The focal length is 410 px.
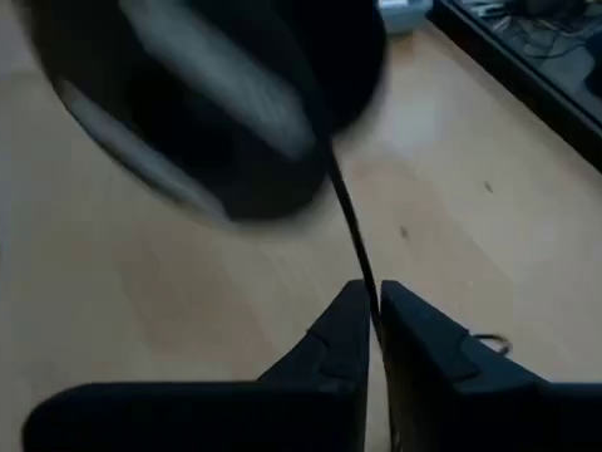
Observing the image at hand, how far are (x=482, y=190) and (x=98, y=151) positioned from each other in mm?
229

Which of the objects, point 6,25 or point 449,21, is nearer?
point 6,25

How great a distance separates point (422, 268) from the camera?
0.215m

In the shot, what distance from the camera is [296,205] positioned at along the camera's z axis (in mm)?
85

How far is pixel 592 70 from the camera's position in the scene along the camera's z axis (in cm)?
162.1

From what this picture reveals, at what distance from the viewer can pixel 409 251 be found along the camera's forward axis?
8.65 inches

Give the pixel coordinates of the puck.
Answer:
[218,113]

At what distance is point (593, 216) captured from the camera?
24.7 cm

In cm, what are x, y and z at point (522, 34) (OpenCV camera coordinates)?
(103.9, -89.9, 182.1)

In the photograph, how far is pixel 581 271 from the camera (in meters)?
0.223

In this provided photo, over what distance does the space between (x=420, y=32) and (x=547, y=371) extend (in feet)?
0.925

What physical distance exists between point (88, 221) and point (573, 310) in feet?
0.848

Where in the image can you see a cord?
(360, 254)

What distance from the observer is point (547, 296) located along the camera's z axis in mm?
211

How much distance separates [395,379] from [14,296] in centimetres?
17.8

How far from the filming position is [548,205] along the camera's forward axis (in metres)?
0.248

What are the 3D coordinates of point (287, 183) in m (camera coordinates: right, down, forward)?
(-0.002, -0.008, 0.083)

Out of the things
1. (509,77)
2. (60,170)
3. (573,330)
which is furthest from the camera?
(509,77)

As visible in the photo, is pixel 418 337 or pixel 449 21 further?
pixel 449 21
